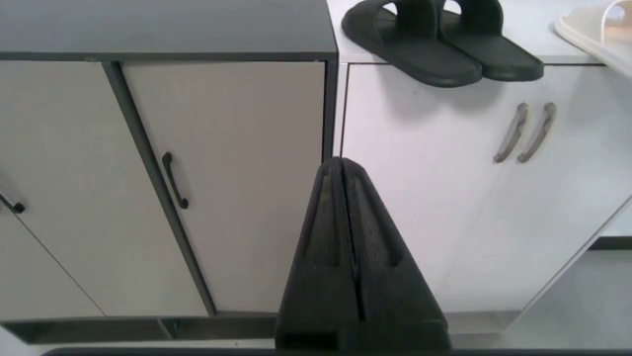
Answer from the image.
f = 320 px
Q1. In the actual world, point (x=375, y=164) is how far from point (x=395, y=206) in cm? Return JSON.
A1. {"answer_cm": 4.2}

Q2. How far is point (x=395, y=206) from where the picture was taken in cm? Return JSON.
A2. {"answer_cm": 22.0}

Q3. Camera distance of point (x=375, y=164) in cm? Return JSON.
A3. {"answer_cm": 19.4}

